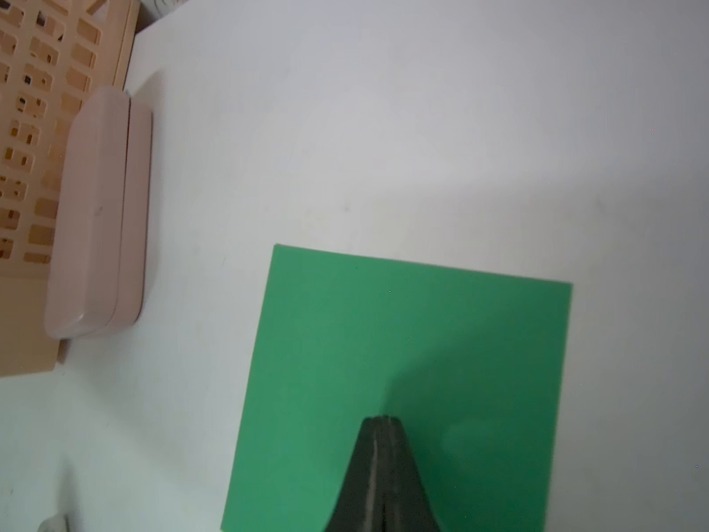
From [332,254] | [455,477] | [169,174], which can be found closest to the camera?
[455,477]

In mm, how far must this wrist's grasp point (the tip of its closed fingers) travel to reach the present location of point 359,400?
13

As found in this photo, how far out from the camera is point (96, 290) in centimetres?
18.8

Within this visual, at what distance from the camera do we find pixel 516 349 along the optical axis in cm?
8.1

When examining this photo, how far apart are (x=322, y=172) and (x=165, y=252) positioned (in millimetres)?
122

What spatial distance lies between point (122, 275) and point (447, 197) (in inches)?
7.95

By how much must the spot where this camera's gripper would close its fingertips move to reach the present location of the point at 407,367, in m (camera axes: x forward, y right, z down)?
(0.003, 0.010, -0.019)

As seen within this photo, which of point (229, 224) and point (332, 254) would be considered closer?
point (332, 254)

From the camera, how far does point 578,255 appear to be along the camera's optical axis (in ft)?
0.248

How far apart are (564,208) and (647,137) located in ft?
0.080

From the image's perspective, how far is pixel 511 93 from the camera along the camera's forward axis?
91 mm

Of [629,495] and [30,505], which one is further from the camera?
[30,505]

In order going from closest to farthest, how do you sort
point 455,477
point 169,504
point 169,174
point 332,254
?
point 455,477 → point 332,254 → point 169,504 → point 169,174

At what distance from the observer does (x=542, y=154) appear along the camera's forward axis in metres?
0.084

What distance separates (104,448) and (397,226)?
0.227m

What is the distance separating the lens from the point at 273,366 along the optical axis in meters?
0.130

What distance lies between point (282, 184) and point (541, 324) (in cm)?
11.7

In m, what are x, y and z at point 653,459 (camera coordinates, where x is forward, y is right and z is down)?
(0.063, 0.068, 0.041)

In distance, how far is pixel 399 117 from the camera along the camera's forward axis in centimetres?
11.2

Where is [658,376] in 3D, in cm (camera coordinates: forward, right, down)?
(6.4, 7.0, 2.4)

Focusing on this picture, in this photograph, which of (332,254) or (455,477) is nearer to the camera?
(455,477)

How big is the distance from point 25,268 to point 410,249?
0.301 m

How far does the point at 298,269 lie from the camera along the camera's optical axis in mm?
129

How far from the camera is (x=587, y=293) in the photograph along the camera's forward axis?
0.074 meters

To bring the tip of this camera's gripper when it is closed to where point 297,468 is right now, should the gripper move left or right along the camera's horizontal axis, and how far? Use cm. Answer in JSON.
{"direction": "left", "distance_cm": 2.9}

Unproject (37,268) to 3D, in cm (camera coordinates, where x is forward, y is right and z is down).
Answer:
(24.8, -24.3, 0.2)

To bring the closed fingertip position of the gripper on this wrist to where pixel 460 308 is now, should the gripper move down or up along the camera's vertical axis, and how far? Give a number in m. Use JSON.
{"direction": "up", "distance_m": 0.038}
